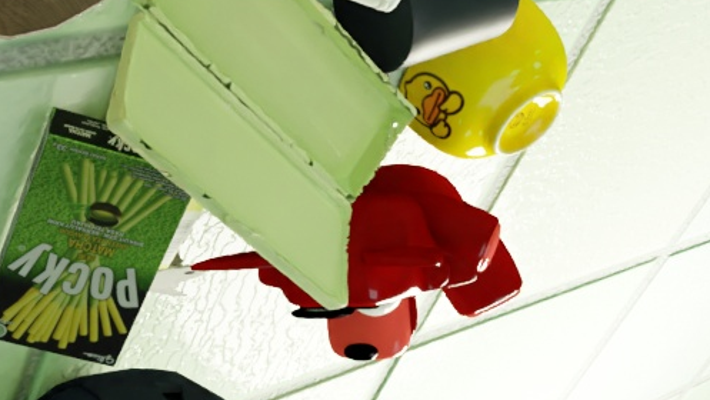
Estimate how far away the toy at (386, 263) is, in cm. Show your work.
Opposite edges: (190, 267), (521, 286)
Actual size ≈ 21.0 cm
Apparent size = √((521 - 190)² + (286 - 267)²) = 332 px
Focal length ≈ 1310 px
Distance from the camera = focal length × actual size / apparent size = 1310 × 21.0 / 332 = 82.9 cm
